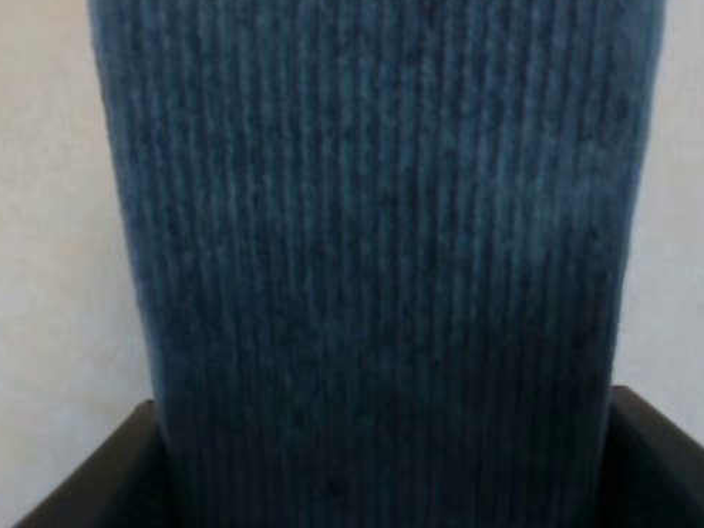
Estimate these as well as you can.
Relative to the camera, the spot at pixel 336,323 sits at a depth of nine centimetres.
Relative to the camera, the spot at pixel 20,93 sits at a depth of twenty-nine centimetres.
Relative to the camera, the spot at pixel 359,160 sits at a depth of nine centimetres.
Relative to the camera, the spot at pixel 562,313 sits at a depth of nine centimetres.
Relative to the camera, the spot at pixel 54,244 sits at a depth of thirty-one centimetres.
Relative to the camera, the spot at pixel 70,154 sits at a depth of thirty centimetres.
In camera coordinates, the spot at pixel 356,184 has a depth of nine centimetres.
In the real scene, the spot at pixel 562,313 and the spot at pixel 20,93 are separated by twenty-five centimetres, point to point.
